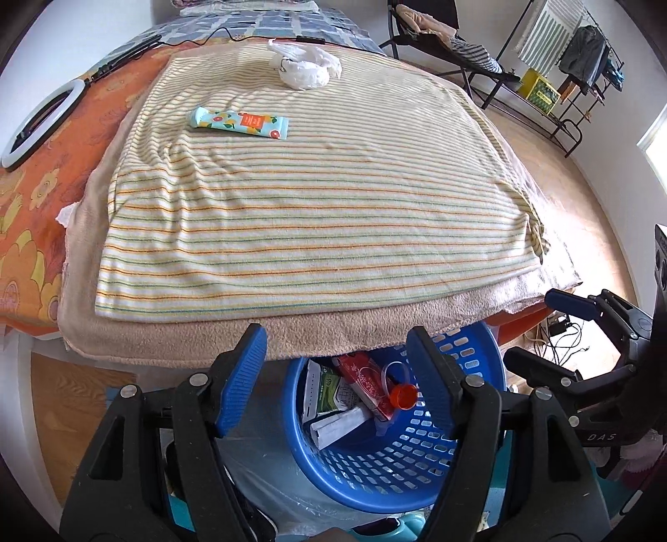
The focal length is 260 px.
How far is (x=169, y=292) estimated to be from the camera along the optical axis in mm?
143

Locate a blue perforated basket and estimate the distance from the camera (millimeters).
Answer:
(421, 467), 231 millimeters

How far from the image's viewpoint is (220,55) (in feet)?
0.958

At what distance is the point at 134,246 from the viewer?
0.494ft

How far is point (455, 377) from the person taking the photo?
74 millimetres

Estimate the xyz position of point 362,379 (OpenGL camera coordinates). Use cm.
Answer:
(4.5, -18.8, -38.3)

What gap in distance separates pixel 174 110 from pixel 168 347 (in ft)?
0.857

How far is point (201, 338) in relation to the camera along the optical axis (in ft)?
0.473

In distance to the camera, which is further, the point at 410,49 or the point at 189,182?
the point at 410,49

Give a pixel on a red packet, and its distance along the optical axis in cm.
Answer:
(367, 386), 38.2 cm

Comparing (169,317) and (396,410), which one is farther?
(396,410)

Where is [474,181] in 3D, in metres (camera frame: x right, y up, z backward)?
(0.178, 0.103, -0.280)

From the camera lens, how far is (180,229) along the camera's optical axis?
0.166 meters

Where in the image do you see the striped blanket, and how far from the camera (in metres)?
(317, 200), 0.206 metres

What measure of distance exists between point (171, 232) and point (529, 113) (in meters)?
2.966

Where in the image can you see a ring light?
[40,121]

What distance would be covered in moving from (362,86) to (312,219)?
26.9 centimetres

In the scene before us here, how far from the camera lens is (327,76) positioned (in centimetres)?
27.4

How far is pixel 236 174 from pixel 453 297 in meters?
0.211

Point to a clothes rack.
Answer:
(575,79)

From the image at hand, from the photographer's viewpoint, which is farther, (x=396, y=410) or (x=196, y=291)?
(x=396, y=410)

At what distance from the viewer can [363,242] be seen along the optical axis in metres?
0.200

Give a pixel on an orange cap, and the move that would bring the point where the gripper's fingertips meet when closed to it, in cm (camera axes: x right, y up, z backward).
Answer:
(407, 396), offset (12.6, -19.6, -25.9)
